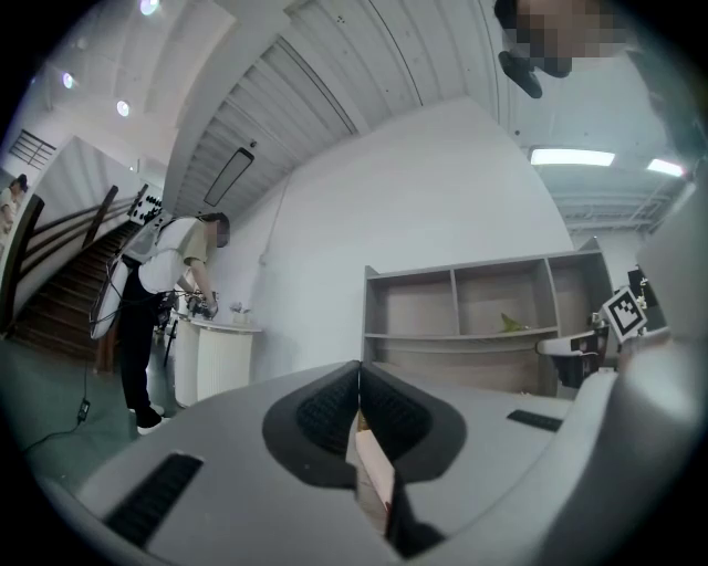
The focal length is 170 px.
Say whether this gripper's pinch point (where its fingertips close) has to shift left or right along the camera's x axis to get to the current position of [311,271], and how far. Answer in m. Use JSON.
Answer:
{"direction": "left", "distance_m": 0.287}

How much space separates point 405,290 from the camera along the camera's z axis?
670 mm

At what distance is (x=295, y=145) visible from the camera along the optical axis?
4.753 feet

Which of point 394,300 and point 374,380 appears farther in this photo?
point 394,300

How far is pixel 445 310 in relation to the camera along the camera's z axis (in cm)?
57.0

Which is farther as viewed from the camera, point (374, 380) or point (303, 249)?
point (303, 249)

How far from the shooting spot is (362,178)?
104.5cm

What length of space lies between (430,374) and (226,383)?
0.924 metres

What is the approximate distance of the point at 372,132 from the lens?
119.0cm

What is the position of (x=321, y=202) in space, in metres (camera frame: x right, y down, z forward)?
(-0.268, -0.611, 1.195)

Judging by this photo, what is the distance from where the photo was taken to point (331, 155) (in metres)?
1.389

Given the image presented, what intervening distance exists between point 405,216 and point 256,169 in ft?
6.803

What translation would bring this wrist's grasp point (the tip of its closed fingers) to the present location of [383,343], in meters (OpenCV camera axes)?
(0.100, 0.191, 0.534)

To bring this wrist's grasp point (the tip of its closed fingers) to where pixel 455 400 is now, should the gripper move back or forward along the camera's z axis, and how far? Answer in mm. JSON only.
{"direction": "back", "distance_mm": 51}

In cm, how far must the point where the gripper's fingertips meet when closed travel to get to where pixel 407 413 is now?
4.9

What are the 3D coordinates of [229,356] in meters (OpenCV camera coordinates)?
(-0.621, 0.364, 0.664)

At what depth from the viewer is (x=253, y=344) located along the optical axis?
1.141m

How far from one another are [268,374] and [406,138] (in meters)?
1.917

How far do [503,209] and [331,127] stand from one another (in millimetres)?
1663

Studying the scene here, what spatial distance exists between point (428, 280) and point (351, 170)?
106.0 centimetres

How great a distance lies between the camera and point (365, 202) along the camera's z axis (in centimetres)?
95.8

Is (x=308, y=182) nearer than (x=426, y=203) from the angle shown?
No

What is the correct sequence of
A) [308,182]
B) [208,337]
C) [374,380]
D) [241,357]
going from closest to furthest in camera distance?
1. [374,380]
2. [208,337]
3. [241,357]
4. [308,182]

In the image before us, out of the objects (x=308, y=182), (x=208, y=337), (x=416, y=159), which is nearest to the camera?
(x=208, y=337)

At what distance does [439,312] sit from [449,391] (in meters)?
0.578

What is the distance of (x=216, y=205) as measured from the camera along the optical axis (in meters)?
1.787

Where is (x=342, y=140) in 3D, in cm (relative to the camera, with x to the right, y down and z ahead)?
(-14.1, -143.1, 138.7)
